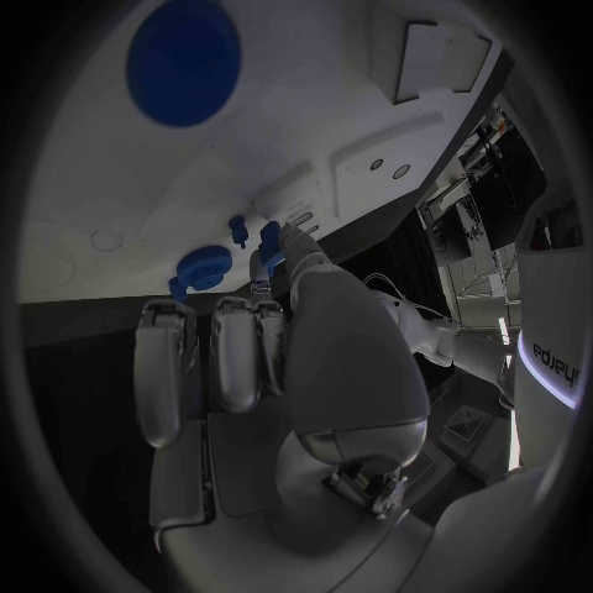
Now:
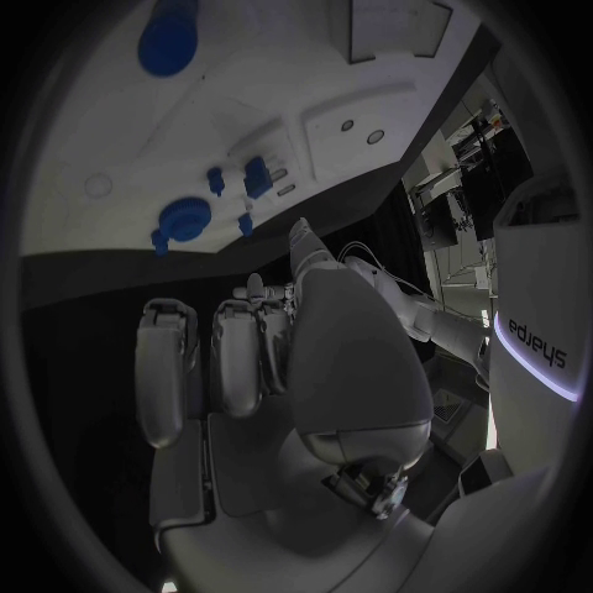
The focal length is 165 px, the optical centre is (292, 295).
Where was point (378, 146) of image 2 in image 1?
[402, 179]
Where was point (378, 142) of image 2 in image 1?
[403, 176]
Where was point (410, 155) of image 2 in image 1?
[428, 180]
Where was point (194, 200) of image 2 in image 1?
[214, 249]
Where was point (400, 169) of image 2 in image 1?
[417, 195]
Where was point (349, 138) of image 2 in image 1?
[376, 176]
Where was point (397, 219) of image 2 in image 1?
[409, 238]
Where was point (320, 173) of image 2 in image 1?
[343, 211]
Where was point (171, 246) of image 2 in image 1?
[189, 292]
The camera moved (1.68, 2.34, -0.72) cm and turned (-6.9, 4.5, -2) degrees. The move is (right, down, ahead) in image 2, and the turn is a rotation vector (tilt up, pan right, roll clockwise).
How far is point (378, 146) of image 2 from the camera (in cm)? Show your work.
Match in image 1: (402, 179)
Lens distortion: too large to triangulate
Depth by eye ≈ 16.0 cm
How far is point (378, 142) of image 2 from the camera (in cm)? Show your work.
Match in image 1: (403, 176)
Lens distortion: too large to triangulate
Depth by eye ≈ 15.2 cm
